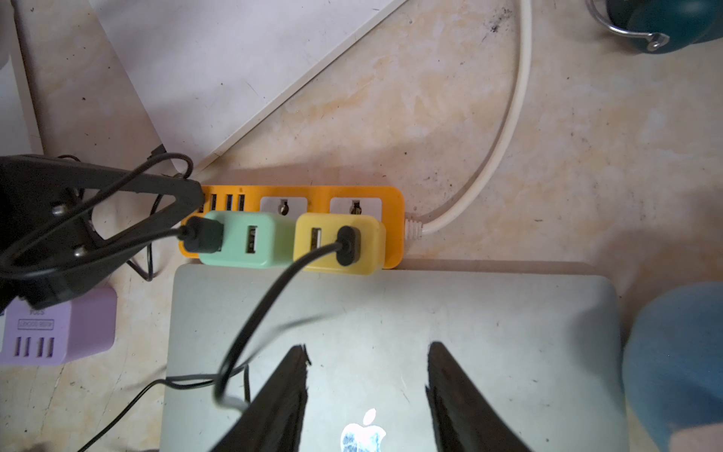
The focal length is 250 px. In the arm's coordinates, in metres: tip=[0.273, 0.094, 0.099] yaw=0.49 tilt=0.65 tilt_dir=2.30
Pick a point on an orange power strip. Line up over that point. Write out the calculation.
Orange power strip: at (391, 203)
Where the gripper would land: (384, 324)
Error right in the image ≈ 0.006 m
Error up in the image ≈ 0.073 m
Image right, in the arm's axes = (cos(yaw), sin(yaw)) = (cos(0.49), sin(0.49)) = (0.882, 0.471)
Image up, in the arm's axes = (-sin(yaw), cos(yaw)) = (-0.471, 0.882)
Move = error right * image right + error up * image up = 0.006 * (0.882, 0.471) + 0.073 * (-0.471, 0.882) = (-0.029, 0.067) m
New position = tip + move = (0.273, 0.094) + (-0.029, 0.067) = (0.244, 0.161) m
Length of the move = sqrt((-0.029)^2 + 0.067^2) = 0.073 m
Lined up to begin with (within 0.02 m)? 0.073 >= 0.02, so no
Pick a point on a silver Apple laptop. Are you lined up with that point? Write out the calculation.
Silver Apple laptop: at (508, 351)
Where the gripper would land: (384, 324)
Error right in the image ≈ 0.076 m
Error up in the image ≈ -0.011 m
Image right, in the arm's axes = (cos(yaw), sin(yaw)) = (cos(0.49), sin(0.49)) = (0.882, 0.471)
Image up, in the arm's axes = (-sin(yaw), cos(yaw)) = (-0.471, 0.882)
Move = error right * image right + error up * image up = 0.076 * (0.882, 0.471) + (-0.011) * (-0.471, 0.882) = (0.072, 0.026) m
New position = tip + move = (0.273, 0.094) + (0.072, 0.026) = (0.345, 0.120) m
Length of the move = sqrt(0.072^2 + 0.026^2) = 0.077 m
Lined up (within 0.02 m)? 0.077 >= 0.02, so no
